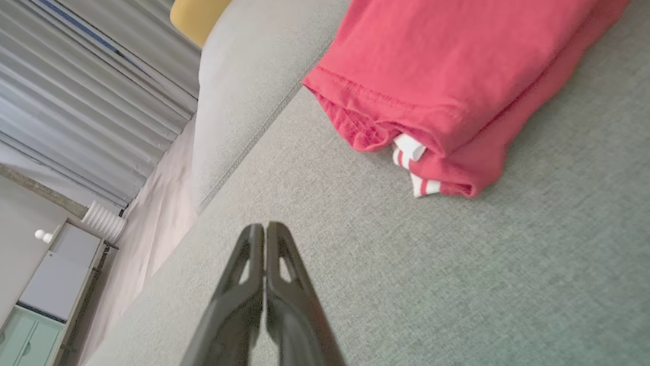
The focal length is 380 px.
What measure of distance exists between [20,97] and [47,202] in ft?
3.42

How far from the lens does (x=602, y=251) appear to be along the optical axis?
13.8 centimetres

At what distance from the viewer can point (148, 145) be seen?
3658mm

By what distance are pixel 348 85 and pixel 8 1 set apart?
4.01 meters

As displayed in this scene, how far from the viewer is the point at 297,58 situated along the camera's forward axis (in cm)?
61.3

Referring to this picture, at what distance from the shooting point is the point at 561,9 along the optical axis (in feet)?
0.55

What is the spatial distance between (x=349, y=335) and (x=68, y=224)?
3250 mm

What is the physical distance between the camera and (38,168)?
3434 millimetres

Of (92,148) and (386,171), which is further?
(92,148)

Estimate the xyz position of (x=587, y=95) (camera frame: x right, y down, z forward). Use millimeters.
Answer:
(105, -35, 170)

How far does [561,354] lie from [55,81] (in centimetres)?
412.1

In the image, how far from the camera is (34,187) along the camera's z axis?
2861 millimetres

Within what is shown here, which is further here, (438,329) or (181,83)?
(181,83)

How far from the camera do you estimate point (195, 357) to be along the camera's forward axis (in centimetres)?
5.9

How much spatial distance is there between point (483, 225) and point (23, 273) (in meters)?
3.27

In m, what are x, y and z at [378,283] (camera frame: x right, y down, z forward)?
(0.026, 0.049, 0.188)

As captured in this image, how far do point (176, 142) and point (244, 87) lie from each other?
10.147ft

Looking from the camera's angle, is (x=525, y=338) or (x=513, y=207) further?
(x=513, y=207)

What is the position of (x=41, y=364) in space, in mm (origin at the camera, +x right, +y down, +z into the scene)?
(-1559, 1008, 1776)

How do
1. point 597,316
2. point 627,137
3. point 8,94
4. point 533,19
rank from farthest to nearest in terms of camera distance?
1. point 8,94
2. point 533,19
3. point 627,137
4. point 597,316

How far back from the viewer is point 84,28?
3.07 m

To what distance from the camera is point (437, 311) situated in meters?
0.16

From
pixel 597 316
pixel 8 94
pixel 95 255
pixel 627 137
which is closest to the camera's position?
pixel 597 316
